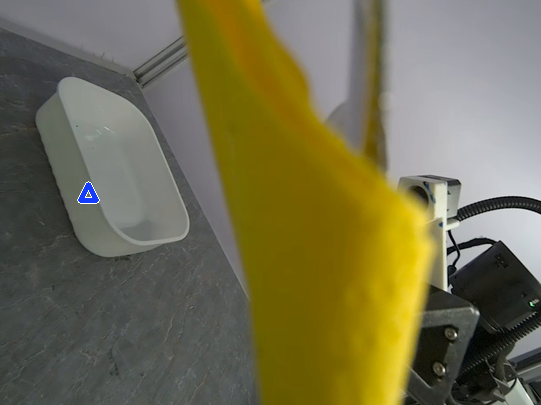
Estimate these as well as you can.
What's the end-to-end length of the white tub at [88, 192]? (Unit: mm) ~244 mm
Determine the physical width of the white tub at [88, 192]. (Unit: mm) ~166 mm
